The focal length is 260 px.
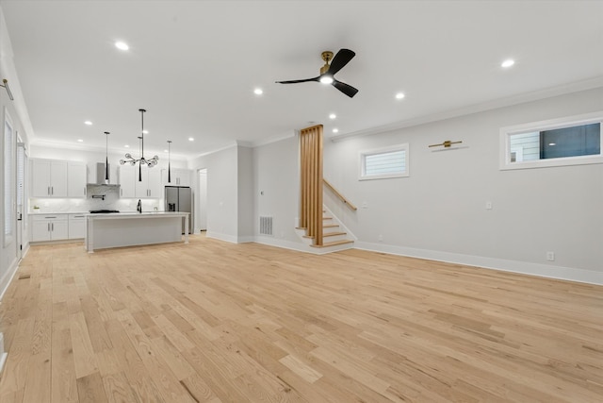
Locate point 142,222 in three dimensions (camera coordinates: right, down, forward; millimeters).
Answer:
(-4311, 563, 7078)

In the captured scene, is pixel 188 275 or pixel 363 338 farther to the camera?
pixel 188 275

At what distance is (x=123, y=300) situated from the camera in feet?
10.0

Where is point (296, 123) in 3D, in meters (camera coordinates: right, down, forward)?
(-0.12, -1.77, 5.91)

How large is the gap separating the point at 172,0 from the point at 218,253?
4801 millimetres

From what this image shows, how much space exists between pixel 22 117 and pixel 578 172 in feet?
32.6

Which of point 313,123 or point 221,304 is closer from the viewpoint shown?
point 221,304

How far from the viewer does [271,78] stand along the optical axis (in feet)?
12.2

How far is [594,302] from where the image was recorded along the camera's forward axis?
308 centimetres

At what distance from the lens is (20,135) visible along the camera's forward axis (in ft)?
16.2

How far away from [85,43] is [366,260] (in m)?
5.37

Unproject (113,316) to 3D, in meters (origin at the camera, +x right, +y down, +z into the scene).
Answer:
(-1.90, 1.16, 2.63)

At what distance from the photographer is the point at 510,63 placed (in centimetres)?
334

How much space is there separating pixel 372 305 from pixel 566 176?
3813 mm

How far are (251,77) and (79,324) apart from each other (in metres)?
3.44

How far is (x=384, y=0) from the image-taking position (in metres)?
2.28

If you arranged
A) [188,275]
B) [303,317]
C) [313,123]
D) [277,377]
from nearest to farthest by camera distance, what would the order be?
[277,377] < [303,317] < [188,275] < [313,123]

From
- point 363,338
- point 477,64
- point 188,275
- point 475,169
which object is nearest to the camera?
point 363,338

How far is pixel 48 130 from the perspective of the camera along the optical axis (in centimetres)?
641

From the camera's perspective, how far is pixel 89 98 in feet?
14.4

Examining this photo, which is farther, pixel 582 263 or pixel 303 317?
pixel 582 263

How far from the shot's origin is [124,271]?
14.3ft

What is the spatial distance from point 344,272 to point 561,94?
444 centimetres
